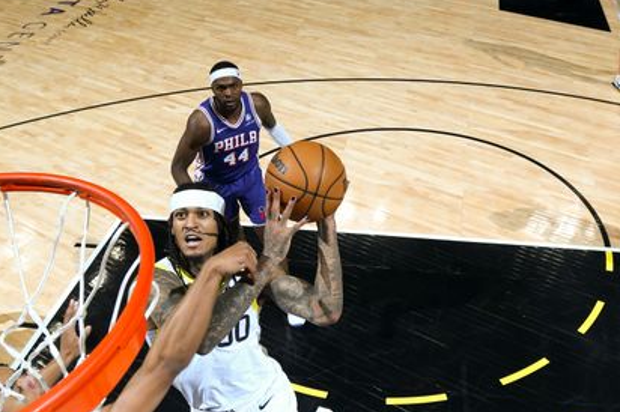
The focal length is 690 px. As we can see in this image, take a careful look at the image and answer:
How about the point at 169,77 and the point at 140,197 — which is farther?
the point at 169,77

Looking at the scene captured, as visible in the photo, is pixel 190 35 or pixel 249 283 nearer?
pixel 249 283

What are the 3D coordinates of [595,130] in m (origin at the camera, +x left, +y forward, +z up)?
(-2.67, 6.27, 0.71)

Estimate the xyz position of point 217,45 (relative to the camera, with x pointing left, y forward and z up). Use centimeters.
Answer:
(108, 857, 190)

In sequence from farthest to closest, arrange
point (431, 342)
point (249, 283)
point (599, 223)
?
point (599, 223) → point (431, 342) → point (249, 283)

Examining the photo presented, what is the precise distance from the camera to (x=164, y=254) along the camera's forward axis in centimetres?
507

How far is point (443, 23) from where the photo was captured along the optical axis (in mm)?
8751

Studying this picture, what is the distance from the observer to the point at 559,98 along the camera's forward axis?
22.5 ft

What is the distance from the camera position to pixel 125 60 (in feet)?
27.5

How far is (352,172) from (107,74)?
3.56m

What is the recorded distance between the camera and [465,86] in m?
7.20

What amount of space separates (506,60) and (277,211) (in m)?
5.97

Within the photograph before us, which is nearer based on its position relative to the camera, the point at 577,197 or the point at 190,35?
the point at 577,197

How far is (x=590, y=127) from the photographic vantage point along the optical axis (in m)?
6.33

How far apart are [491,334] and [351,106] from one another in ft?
11.3

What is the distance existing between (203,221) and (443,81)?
5215 millimetres

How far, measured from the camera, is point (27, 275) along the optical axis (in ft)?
16.4

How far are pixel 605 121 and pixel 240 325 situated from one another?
499cm

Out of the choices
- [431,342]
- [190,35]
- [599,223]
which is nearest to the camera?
[431,342]

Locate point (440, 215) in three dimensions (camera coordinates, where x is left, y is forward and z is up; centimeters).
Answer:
(-102, 531, -8)

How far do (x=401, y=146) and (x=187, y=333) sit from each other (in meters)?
4.47

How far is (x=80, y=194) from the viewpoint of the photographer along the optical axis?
8.53ft

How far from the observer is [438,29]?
859 centimetres
